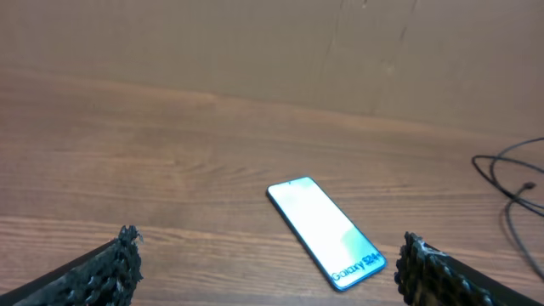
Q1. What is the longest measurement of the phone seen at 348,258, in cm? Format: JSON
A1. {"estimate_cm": 15.4}

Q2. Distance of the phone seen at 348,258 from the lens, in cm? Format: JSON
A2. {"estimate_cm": 30.2}

